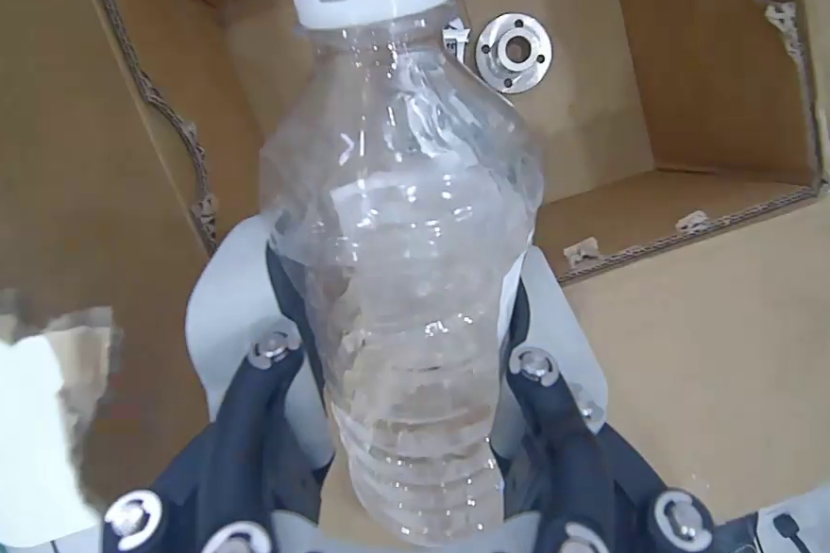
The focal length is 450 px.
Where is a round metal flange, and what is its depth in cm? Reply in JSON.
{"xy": [519, 54], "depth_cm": 33.7}
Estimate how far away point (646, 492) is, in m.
0.08
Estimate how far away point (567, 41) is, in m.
0.34
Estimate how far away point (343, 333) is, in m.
0.10
